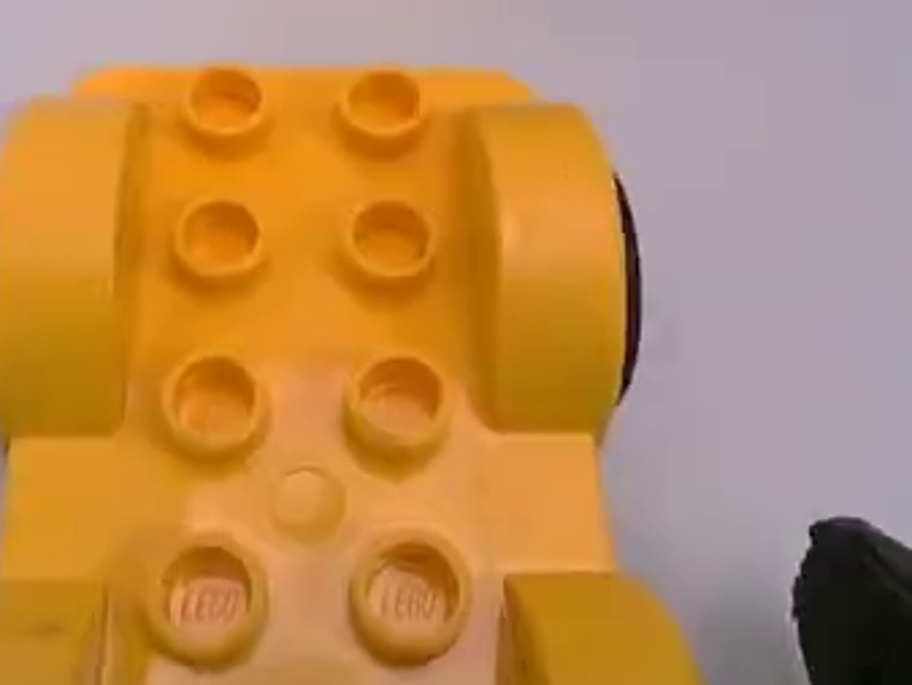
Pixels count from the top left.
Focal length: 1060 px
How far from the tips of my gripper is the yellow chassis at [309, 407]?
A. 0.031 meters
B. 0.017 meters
B
